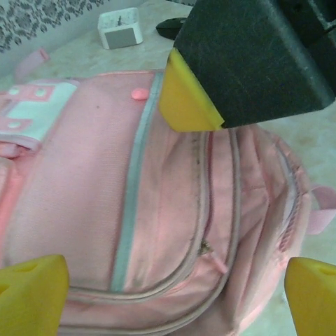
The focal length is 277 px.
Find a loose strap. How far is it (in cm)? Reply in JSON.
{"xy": [322, 209], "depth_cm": 28.7}
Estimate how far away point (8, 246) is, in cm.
18.5
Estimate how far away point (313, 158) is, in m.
0.34
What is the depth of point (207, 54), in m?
0.09
